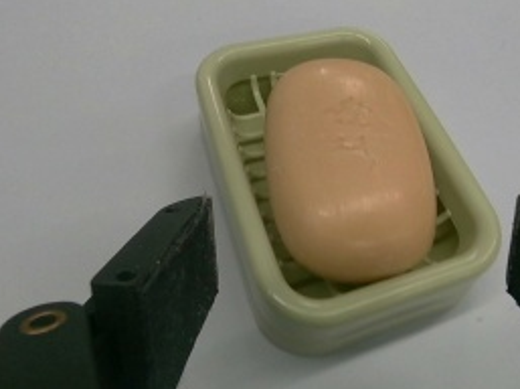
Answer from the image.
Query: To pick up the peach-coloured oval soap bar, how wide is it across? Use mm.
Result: 54 millimeters
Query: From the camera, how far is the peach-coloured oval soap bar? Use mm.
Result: 139 millimeters
